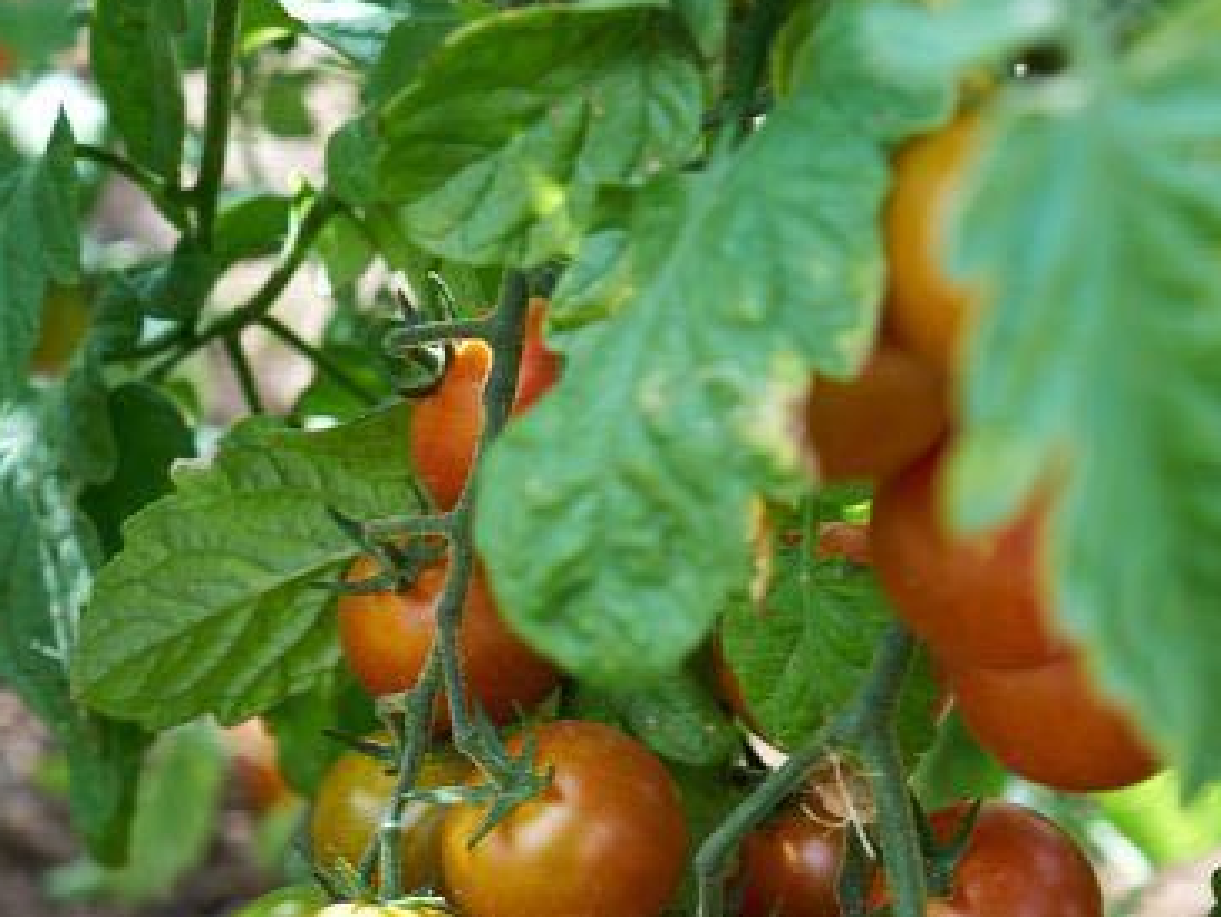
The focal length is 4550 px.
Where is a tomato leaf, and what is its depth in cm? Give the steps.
Pixel: (239, 573)
Edge pixels: (105, 711), (399, 406)
Apparent size = sqrt((399 - 105)^2 + (711 - 406)^2) = 424 px
Actual size: about 6.2 cm
Depth = focal length * actual size / apparent size = 4550 * 6.2 / 424 = 66.5 cm
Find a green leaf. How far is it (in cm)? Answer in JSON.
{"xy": [1189, 359], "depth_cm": 43.5}
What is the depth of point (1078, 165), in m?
0.435
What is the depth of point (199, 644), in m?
0.675
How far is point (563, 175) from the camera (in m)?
0.563
